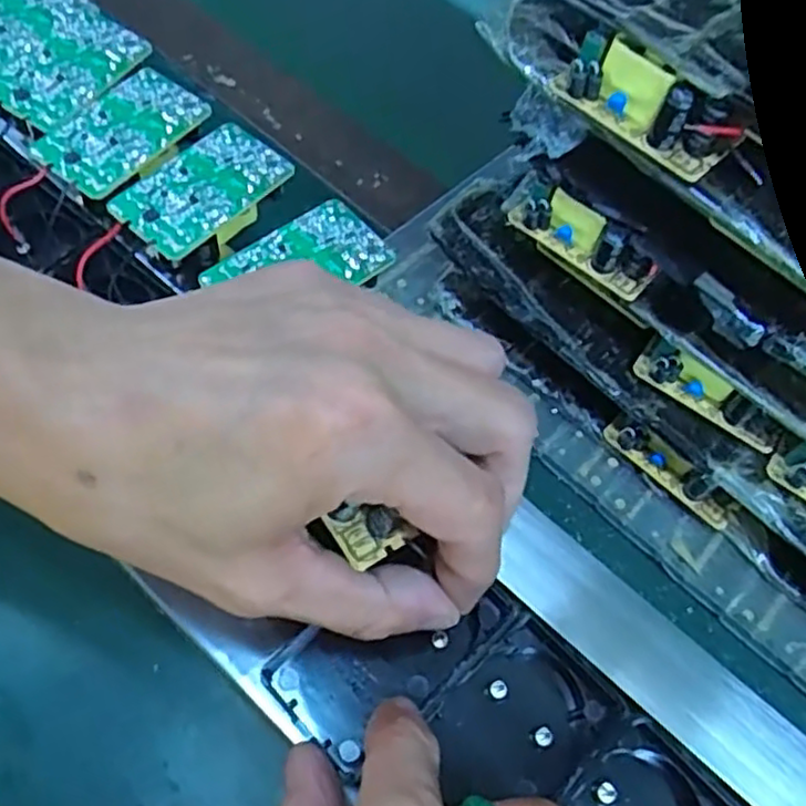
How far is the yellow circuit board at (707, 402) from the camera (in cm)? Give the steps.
Edge pixels: (642, 352), (779, 437)
Actual size ≈ 6.6 cm
Apparent size = √((779 − 642)² + (437 − 352)²) = 161 px
Focal length ≈ 740 px
Depth = focal length × actual size / apparent size = 740 × 6.6 / 161 = 30.3 cm
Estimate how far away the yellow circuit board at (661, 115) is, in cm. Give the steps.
Edge pixels: (581, 44), (734, 148)
Actual size ≈ 6.3 cm
Apparent size = √((734 − 581)² + (148 − 44)²) = 185 px
Depth = focal length × actual size / apparent size = 740 × 6.3 / 185 = 25.2 cm
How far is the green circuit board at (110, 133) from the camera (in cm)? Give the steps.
Edge pixels: (58, 177), (181, 85)
Actual size ≈ 5.9 cm
Apparent size = √((181 − 58)² + (177 − 85)²) = 154 px
Depth = focal length × actual size / apparent size = 740 × 5.9 / 154 = 28.4 cm
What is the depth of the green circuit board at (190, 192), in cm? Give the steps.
Edge pixels: (138, 237), (265, 144)
Actual size ≈ 6.0 cm
Apparent size = √((265 − 138)² + (237 − 144)²) = 157 px
Depth = focal length × actual size / apparent size = 740 × 6.0 / 157 = 28.3 cm
